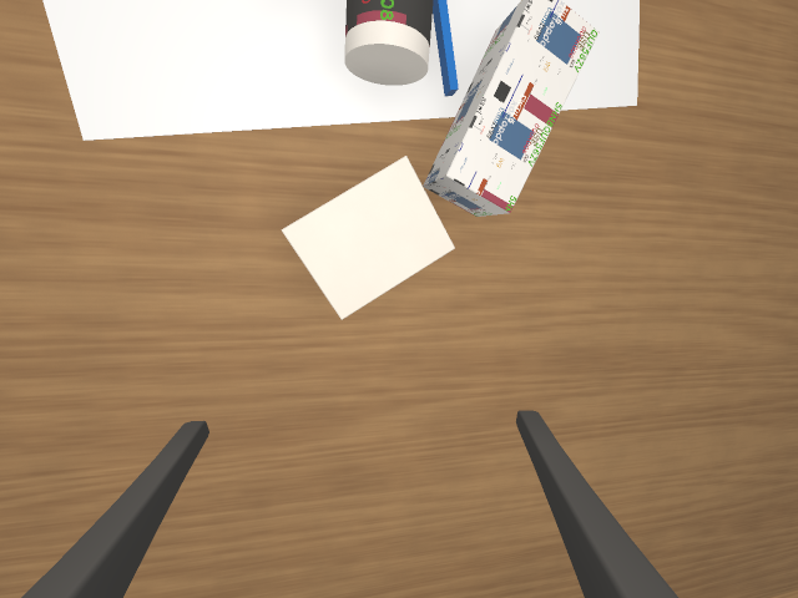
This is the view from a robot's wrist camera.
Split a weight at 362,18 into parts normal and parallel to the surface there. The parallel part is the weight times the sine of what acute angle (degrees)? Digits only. 45
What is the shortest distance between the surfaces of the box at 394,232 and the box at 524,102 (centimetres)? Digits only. 1.6
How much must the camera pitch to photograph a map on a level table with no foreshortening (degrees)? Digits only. 16
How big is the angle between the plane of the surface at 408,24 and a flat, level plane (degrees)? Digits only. 16
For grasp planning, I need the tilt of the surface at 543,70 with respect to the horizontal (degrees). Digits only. 0
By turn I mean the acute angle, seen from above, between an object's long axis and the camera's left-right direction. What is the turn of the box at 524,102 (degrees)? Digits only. 64
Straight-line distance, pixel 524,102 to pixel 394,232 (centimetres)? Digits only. 14.8
